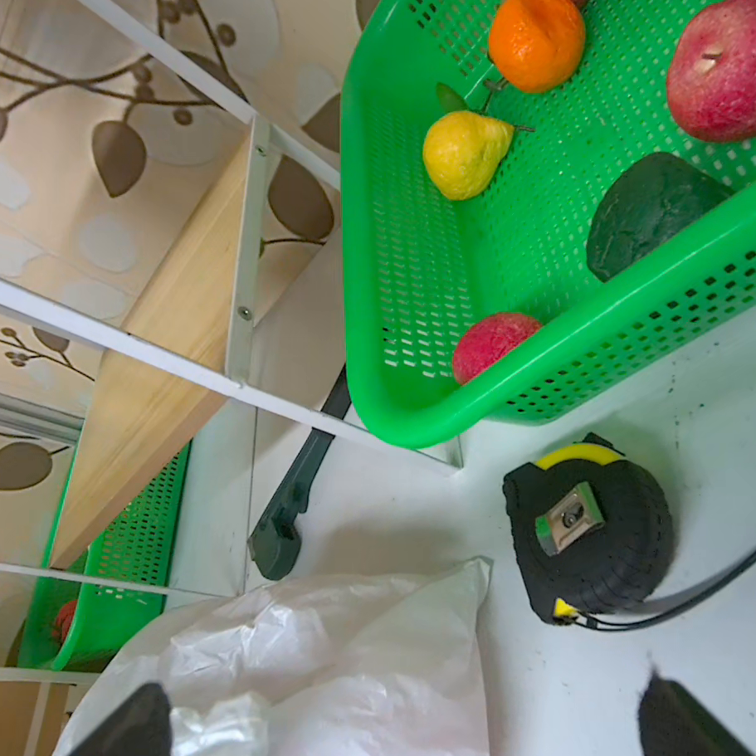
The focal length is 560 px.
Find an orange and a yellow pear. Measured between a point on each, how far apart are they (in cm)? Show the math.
Orange: pixel (539, 31), depth ≈ 34.9 cm
Yellow pear: pixel (462, 152), depth ≈ 38.2 cm
Difference in the image plane ≈ 7.2 cm
Depth difference = 38.2 − 34.9 = 3.3 cm
Distance = √(difference in the image plane² + depth difference²) = √(7.2² + 3.3²) = 7.9 cm
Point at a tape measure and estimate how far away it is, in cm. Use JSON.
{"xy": [583, 501], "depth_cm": 23.7}
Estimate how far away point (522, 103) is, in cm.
41.1
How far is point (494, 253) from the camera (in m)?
0.38
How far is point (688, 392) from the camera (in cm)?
25.3
